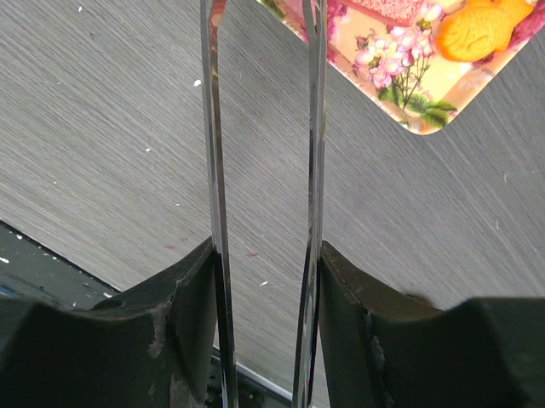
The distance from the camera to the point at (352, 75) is 22.1 cm.
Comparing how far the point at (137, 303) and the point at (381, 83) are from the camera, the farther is the point at (381, 83).
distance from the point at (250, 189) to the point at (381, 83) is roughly 12.5 cm
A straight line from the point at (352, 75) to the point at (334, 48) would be 2.2 cm long.
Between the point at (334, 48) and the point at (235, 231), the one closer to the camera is the point at (334, 48).
